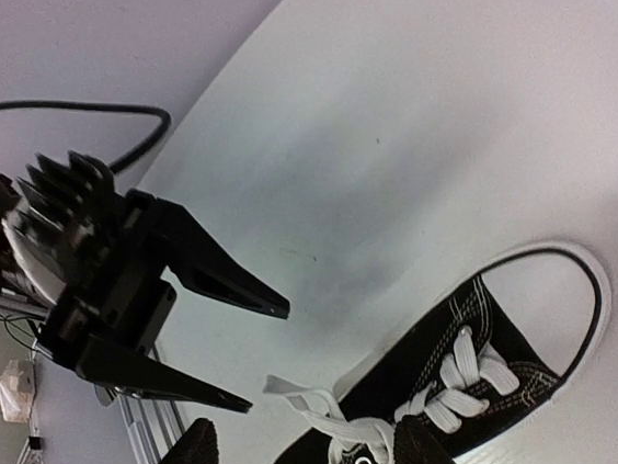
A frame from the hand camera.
Operator: So how much further back is the point at (476, 416) than the point at (55, 267), then?
Robot: 4.6cm
Operator: So how far away from us is the point at (174, 417) in this picture?
Robot: 34.6cm
Operator: Camera distance of the point at (226, 204)?
Robot: 40.5cm
Operator: Which is closer to where the photo was taken from, the point at (550, 60) or the point at (604, 417)?
Robot: the point at (604, 417)
Operator: Determine whether the point at (181, 289) is located at a distance greater than 75cm from the camera. Return a boolean.
Robot: false
Operator: Any idea how far the point at (181, 289) is from the point at (174, 417)?
Robot: 14.4cm
